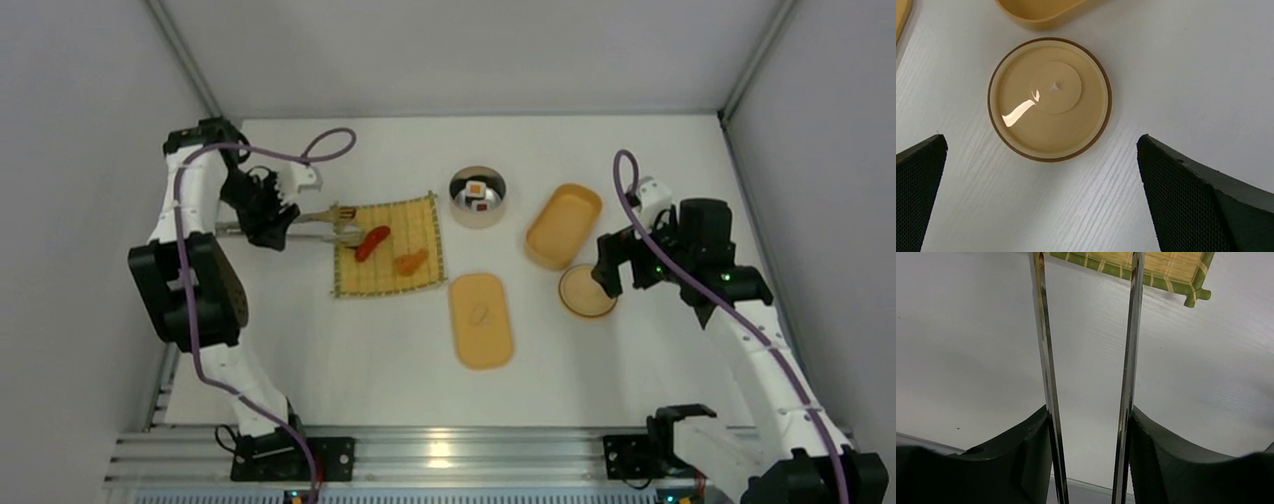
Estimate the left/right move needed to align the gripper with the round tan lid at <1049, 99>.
0.6 cm to the right
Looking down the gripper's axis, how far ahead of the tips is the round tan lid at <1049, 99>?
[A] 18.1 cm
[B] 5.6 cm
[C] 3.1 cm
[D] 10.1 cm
D
